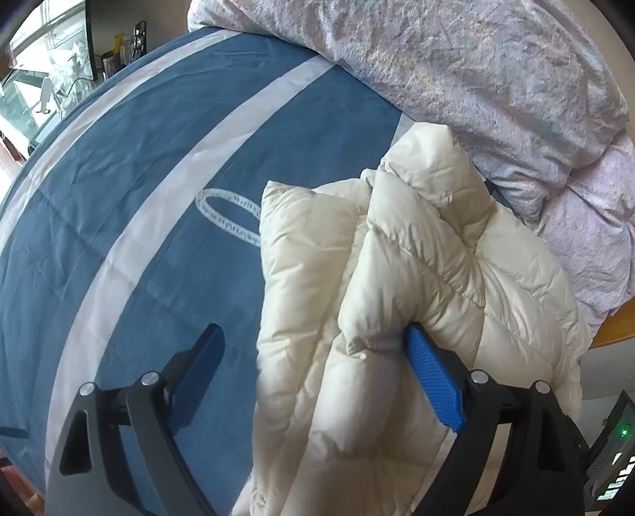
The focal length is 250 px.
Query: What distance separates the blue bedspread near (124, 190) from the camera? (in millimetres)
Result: about 123 mm
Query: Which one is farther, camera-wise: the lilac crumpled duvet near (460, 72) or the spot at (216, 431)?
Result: the lilac crumpled duvet near (460, 72)
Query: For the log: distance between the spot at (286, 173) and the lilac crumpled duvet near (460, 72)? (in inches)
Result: about 8.7 in
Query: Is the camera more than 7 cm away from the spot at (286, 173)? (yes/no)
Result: yes
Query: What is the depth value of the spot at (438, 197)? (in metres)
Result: about 0.132 m
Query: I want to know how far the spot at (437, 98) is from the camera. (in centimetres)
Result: about 21.8 cm
